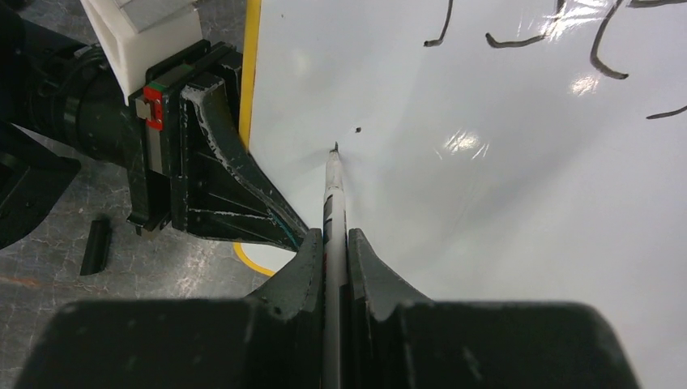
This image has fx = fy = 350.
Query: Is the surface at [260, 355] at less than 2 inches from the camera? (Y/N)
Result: Y
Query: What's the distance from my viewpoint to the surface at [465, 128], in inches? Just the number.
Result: 6.2
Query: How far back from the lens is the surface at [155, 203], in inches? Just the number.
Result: 7.4
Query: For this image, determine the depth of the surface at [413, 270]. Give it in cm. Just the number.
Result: 22.5
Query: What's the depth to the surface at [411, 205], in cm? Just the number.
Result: 19.2
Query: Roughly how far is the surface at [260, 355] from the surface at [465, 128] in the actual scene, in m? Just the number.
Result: 0.149
